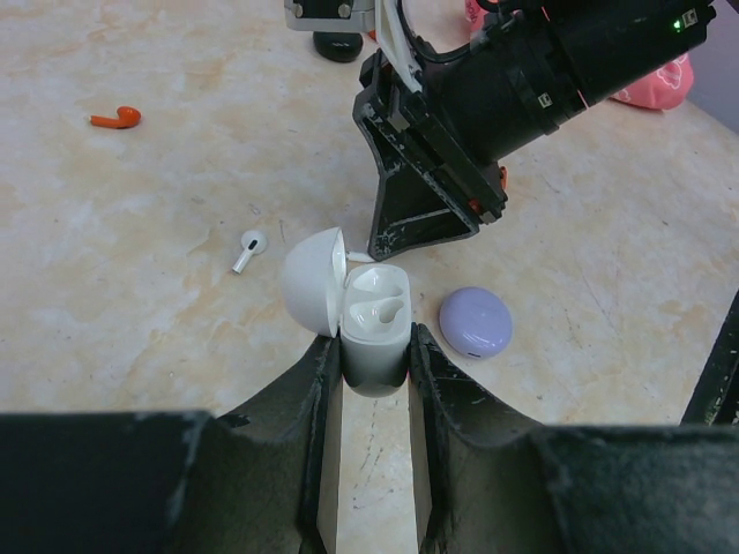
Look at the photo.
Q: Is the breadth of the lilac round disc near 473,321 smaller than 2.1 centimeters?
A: Nope.
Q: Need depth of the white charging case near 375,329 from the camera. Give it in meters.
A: 0.123
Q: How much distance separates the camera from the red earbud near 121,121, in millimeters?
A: 319
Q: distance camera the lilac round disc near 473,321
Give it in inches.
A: 11.4
